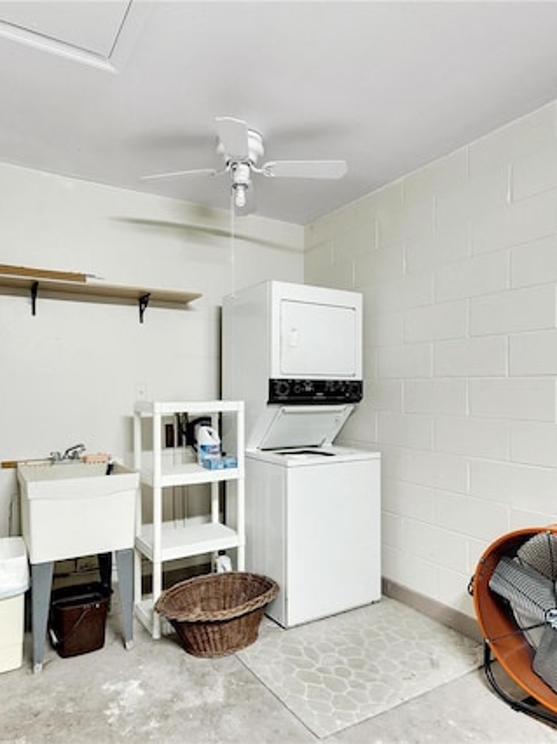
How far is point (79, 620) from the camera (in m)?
2.191
